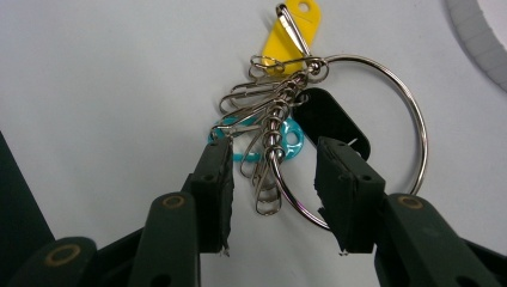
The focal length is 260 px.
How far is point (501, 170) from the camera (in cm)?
14.1
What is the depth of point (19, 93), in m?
0.129
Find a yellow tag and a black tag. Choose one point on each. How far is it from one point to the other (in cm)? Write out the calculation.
Yellow tag: at (280, 49), depth ≈ 13.2 cm
Black tag: at (321, 116), depth ≈ 13.0 cm
Difference in the image plane ≈ 4.0 cm
Depth difference = 13.2 − 13.0 = 0.2 cm
Straight-line distance = √(difference in the image plane² + depth difference²) = √(4.0² + 0.2²) = 4.0 cm
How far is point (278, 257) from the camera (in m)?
0.131
